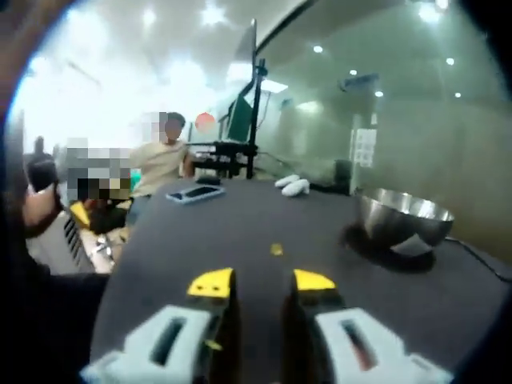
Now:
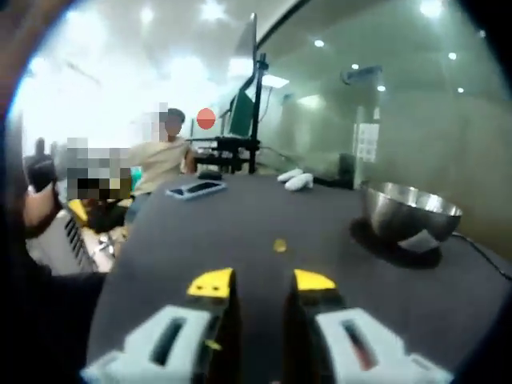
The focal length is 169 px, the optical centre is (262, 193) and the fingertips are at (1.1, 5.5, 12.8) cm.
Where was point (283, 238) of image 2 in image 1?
[279, 242]
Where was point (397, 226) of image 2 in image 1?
[390, 231]
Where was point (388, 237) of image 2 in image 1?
[382, 241]
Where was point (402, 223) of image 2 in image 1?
[395, 228]
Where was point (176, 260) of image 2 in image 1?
[176, 262]
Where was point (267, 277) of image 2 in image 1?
[267, 277]
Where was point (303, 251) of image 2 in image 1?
[300, 255]
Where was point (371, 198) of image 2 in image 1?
[365, 204]
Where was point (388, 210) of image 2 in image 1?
[381, 215]
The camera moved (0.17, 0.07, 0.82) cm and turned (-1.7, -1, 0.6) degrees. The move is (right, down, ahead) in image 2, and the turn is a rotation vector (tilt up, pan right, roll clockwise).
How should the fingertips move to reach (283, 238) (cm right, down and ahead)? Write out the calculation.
Same point in image 1: (279, 242)
Lens distortion: small
Corrected for the turn = (279, 242) rotated by (1.7, 1, -0.6) degrees = (282, 237)
Parallax in x = 282 − 283 = -1 px, too small to triangulate
Estimated depth ≈ 23.9 cm
Right of the camera ≈ 3.1 cm
Down from the camera ≈ 6.5 cm
From the fingertips = (right, down, depth) − fingertips = (3.1, 6.5, 23.9) − (1.1, 5.5, 12.8) = (2.0, 1.0, 11.1) cm
If I closed now, would that point be between the fingertips? no
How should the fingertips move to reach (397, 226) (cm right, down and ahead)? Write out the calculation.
Same point in image 1: (390, 231)
Lens distortion: too large to triangulate
Estimated depth ≈ 16.0 cm
Right of the camera ≈ 17.1 cm
Down from the camera ≈ 4.2 cm
From the fingertips = (right, down, depth) − fingertips = (17.1, 4.2, 16.0) − (1.1, 5.5, 12.8) = (16.0, -1.3, 3.2) cm
If I closed now, would that point be between the fingertips? no
